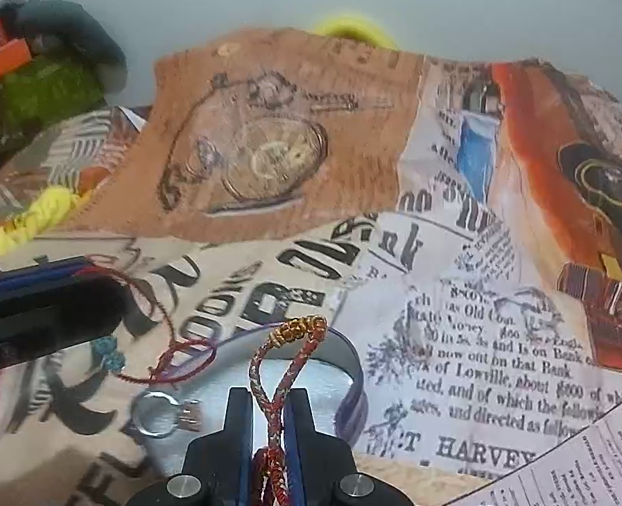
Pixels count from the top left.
- I'd like the distance from the camera to pixel 567,121. Use a full sentence.
- Pixel 567,121 appears at a camera distance of 49.4 centimetres.
- I'd like the distance from the camera to pixel 451,442. Use a full sentence.
- Pixel 451,442 appears at a camera distance of 17.0 centimetres.
- I'd like the distance from the camera to pixel 210,352. Use a full sentence.
- Pixel 210,352 appears at a camera distance of 18.7 centimetres.
- I'd like the distance from the camera to pixel 426,288. Use a full sentence.
- Pixel 426,288 appears at a camera distance of 23.5 centimetres.
- I'd like the distance from the camera to pixel 2,135. Use a full sentence.
- Pixel 2,135 appears at a camera distance of 125.1 centimetres.
- I'd like the distance from the camera to pixel 21,103. Use a full sentence.
- Pixel 21,103 appears at a camera distance of 116.9 centimetres.
